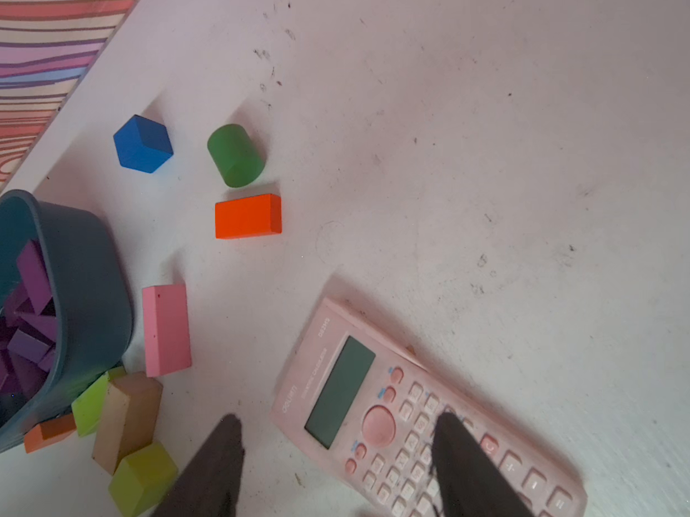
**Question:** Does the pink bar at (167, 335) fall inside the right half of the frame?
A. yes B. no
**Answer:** B

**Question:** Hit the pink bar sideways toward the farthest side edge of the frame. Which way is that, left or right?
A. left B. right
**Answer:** B

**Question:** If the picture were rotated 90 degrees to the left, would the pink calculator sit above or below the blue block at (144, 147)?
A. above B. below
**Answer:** A

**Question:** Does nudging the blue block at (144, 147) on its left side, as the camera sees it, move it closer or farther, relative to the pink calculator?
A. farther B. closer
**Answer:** B

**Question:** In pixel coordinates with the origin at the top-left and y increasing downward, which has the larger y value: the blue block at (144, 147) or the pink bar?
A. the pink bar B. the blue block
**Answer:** A

